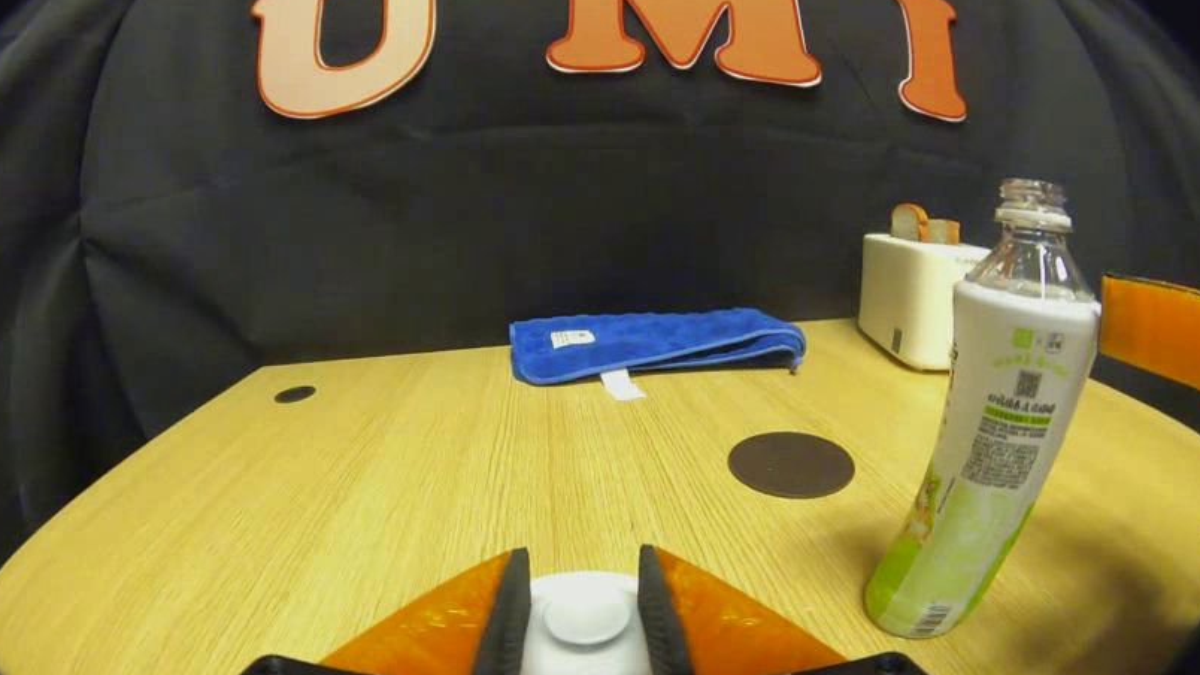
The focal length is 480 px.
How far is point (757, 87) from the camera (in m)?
0.481
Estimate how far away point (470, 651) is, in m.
0.084
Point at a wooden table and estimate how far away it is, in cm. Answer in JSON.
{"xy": [339, 518], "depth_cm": 29.5}
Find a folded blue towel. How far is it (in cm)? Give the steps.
Location: (657, 342)
Edge pixels: (512, 353), (799, 331)
Span in pixels = sqrt((799 - 512)^2 + (353 - 331)^2) = 288 px
Physical span ≈ 34.7 cm
Depth = focal length * physical span / span in pixels = 480 * 34.7 / 288 = 57.8 cm
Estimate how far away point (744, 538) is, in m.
0.255
